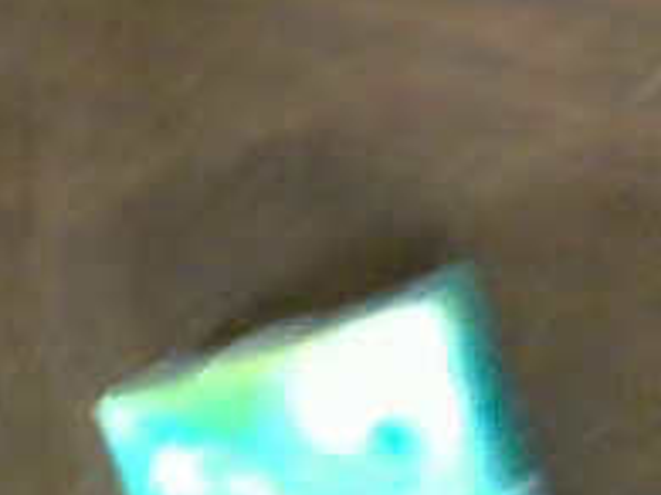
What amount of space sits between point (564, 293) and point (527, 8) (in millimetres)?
41

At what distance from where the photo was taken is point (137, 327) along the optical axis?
18.8 centimetres

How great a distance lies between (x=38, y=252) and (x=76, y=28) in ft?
0.13

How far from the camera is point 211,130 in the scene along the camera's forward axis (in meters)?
0.18

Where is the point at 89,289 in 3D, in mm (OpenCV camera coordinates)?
(-42, 8, 190)

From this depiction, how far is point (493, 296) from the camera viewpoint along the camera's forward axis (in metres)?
0.17

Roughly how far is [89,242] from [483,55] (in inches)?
2.82

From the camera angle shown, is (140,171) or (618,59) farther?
(140,171)

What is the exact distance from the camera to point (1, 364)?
197 mm

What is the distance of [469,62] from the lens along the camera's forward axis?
0.17m

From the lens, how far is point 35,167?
19.1cm

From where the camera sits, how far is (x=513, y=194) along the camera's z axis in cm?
16.9

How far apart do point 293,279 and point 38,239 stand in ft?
0.16

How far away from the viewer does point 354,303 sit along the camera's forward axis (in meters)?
0.18

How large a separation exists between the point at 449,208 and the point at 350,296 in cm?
2.0

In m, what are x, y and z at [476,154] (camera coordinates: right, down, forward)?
(0.020, -0.014, 0.170)

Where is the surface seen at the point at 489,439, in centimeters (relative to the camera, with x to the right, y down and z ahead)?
(1.9, 2.4, 14.8)

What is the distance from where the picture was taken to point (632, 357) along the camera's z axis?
0.547 feet
